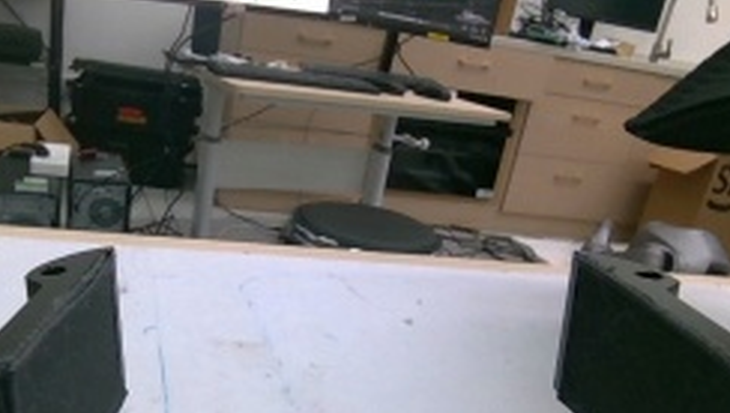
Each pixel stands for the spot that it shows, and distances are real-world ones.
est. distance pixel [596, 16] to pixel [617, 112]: 0.6 m
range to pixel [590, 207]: 3.2 m
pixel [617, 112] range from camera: 3.1 m
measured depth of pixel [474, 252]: 2.7 m
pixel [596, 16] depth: 3.4 m
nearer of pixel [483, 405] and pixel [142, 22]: pixel [483, 405]
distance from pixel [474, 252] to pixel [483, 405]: 2.4 m
